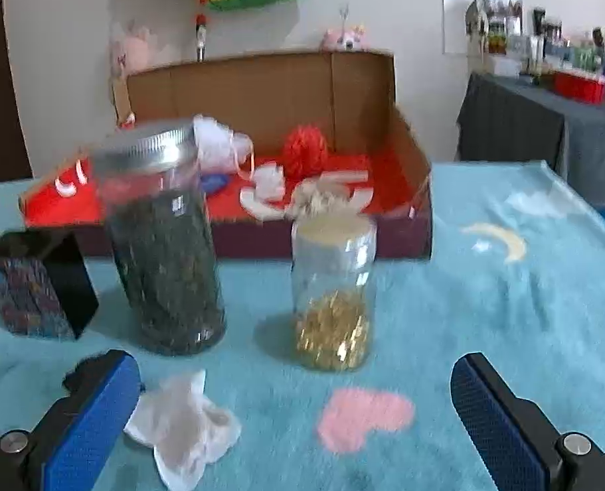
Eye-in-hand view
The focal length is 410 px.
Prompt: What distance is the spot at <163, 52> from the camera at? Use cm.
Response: 130.1

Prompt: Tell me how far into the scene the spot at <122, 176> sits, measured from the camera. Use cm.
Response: 17.4

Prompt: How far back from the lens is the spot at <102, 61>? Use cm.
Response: 132.7

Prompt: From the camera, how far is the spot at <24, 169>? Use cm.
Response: 152.4

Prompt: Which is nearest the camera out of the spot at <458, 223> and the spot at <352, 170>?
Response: spot at <458, 223>

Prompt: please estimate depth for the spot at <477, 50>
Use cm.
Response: 119.2

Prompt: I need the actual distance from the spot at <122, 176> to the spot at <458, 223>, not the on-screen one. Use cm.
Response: 29.1

